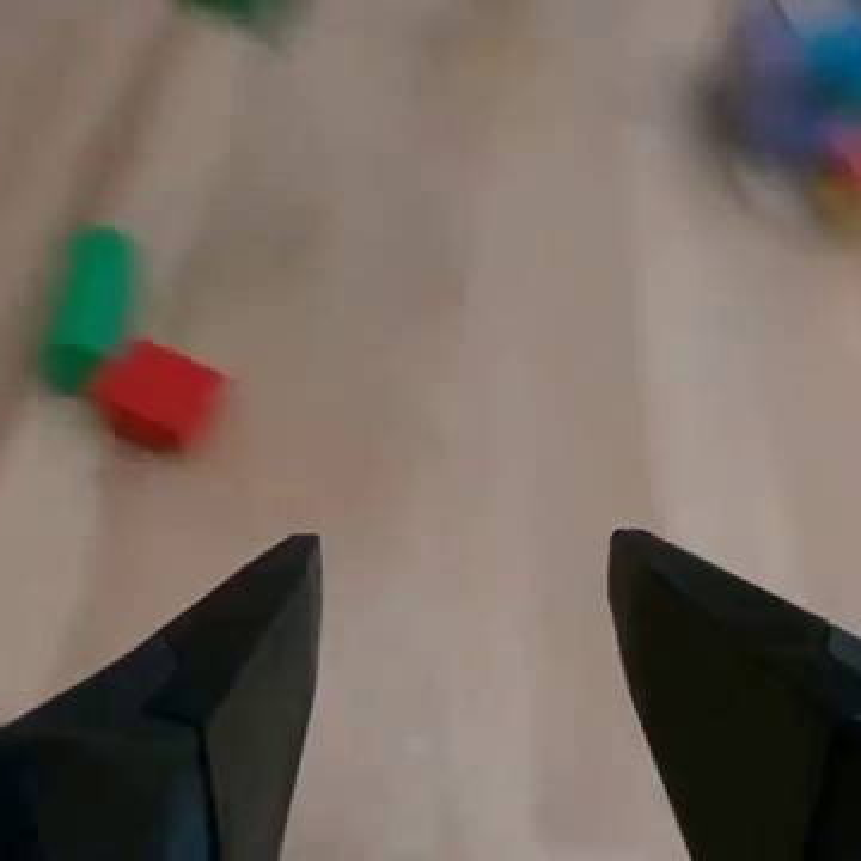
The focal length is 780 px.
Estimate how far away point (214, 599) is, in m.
0.083
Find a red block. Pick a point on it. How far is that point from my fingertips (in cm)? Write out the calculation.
Where the fingertips would meet: at (467, 565), depth: about 10.9 cm
Red block: at (156, 391), depth: about 26.4 cm
Forward = object depth - fingertip depth = 26.4 - 10.9 = 15.5 cm
Right of the fingertips: about -9.1 cm
Down from the fingertips: about -3.3 cm
Total distance = sqrt(forward^2 + right^2 + down^2) = sqrt(15.5^2 + (-9.1)^2 + (-3.3)^2) = 18.3 cm
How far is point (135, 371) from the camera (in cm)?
26.7
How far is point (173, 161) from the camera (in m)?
0.358
